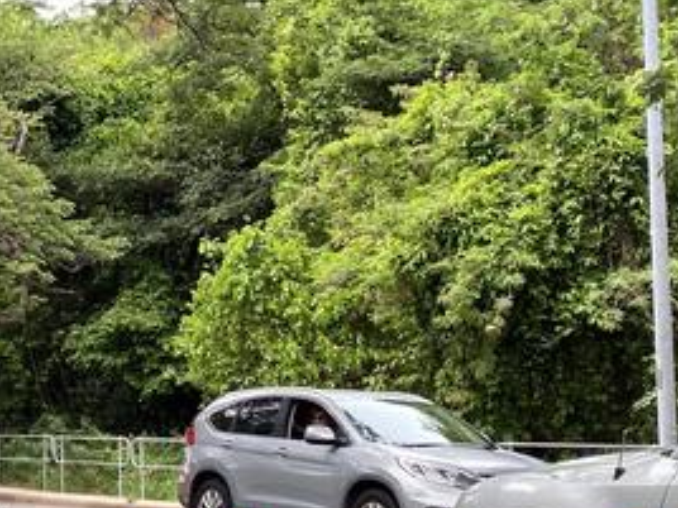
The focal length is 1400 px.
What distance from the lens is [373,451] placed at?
43.0ft

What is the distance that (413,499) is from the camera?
12618mm

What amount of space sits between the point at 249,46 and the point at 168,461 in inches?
478

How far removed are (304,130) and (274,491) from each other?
15.0m

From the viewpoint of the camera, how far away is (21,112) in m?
34.5

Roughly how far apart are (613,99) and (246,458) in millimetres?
8390

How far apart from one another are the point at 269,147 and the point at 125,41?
636 inches

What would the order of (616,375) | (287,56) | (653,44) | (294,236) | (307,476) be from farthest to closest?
(287,56) > (294,236) > (616,375) > (653,44) > (307,476)

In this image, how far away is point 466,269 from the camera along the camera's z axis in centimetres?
1896

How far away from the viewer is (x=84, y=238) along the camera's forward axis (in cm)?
3090

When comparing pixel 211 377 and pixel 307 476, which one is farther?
pixel 211 377

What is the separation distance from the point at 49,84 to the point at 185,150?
187 inches

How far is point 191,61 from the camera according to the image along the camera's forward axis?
1515 centimetres

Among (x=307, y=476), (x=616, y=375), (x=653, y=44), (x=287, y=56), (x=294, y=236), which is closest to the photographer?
(x=307, y=476)

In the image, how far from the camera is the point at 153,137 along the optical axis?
33564mm

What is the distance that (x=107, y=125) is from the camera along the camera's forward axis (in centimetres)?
3537

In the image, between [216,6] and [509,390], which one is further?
[509,390]

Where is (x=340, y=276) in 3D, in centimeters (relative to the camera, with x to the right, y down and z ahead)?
(1, 34, 2118)

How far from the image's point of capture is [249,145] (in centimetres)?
3232

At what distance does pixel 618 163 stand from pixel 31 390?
1990 cm

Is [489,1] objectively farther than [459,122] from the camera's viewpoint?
Yes

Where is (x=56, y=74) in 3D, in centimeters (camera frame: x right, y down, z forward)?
(-727, -465, 3555)

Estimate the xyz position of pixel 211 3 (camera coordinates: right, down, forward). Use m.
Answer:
(-1.32, -2.60, 14.44)
